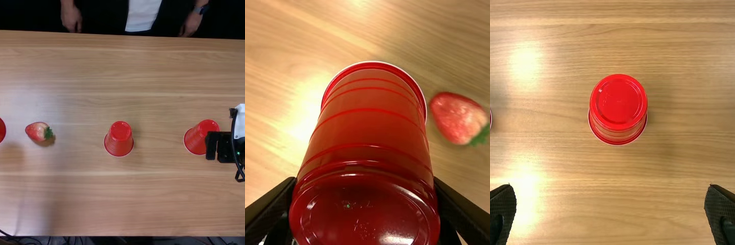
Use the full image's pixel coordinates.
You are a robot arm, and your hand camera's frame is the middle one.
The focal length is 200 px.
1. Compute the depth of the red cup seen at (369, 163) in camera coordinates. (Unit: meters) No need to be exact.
0.07 m
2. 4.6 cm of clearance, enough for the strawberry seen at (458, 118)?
No
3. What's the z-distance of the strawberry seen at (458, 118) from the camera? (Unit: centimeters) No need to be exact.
24 cm
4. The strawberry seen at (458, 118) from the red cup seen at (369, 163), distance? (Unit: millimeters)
210 mm
